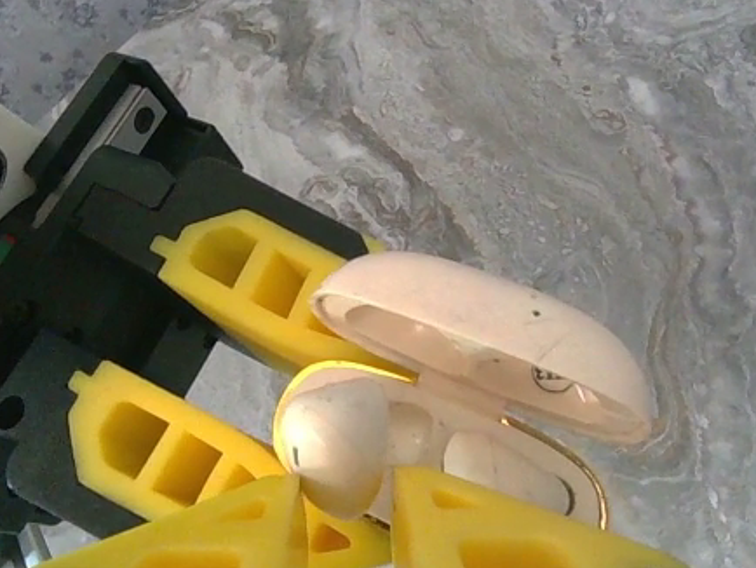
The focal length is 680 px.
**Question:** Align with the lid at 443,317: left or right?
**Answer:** right

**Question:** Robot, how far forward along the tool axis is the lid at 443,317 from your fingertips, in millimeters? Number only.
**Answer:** 17

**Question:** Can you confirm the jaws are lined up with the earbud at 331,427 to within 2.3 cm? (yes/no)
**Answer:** Yes

